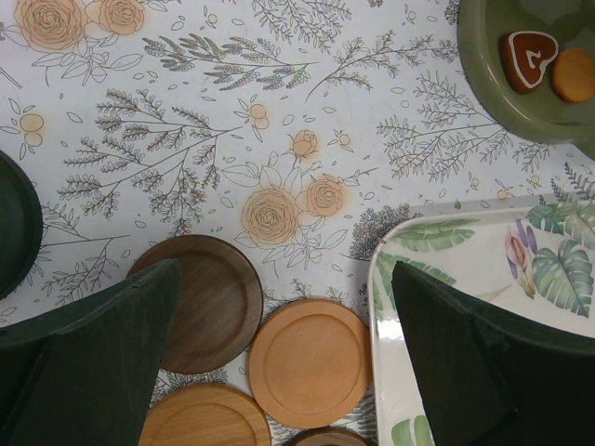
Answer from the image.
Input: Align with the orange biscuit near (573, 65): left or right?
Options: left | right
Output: right
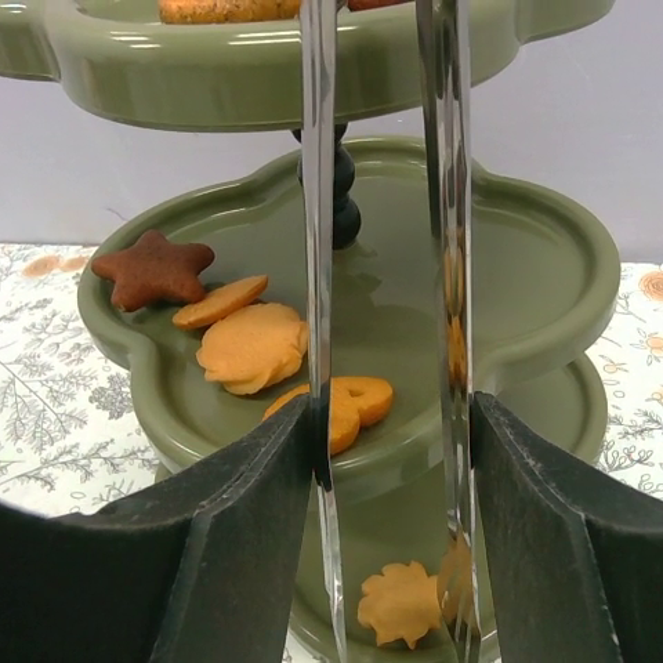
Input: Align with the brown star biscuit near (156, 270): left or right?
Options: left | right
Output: left
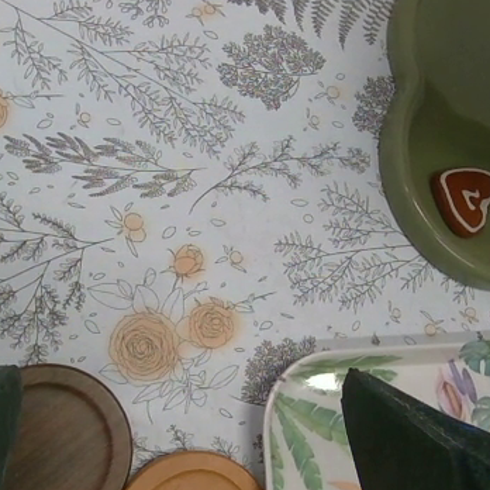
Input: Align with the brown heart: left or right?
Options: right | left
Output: right
